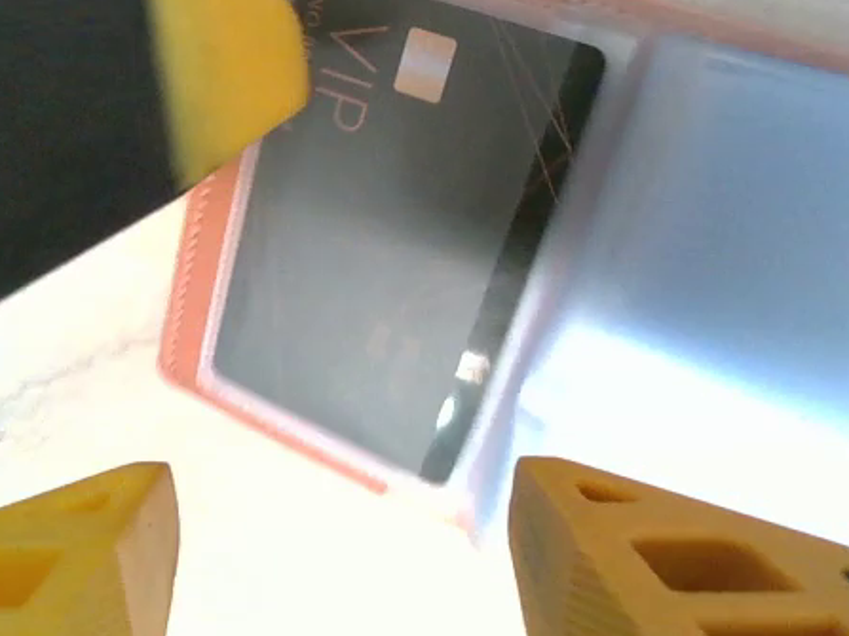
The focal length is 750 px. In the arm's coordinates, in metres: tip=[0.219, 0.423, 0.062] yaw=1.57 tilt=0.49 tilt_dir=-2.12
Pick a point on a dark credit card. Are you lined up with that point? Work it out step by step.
Dark credit card: pixel (403, 198)
Where the gripper would land: (459, 350)
Error right in the picture ≈ -0.011 m
Error up in the picture ≈ 0.029 m
Picture right, in the arm's axes = (cos(yaw), sin(yaw)) = (cos(1.57), sin(1.57)) = (0.001, 1.000)
Picture up, in the arm's axes = (-sin(yaw), cos(yaw)) = (-1.000, 0.001)
Move = error right × picture right + error up × picture up = -0.011 × (0.001, 1.000) + 0.029 × (-1.000, 0.001) = (-0.029, -0.011) m
Goal = tip + move = (0.219, 0.423) + (-0.029, -0.011) = (0.190, 0.412) m
Length of the move = √((-0.029)² + (-0.011)²) = 0.031 m
Lined up (within 0.02 m)? 0.031 ≥ 0.02, so no
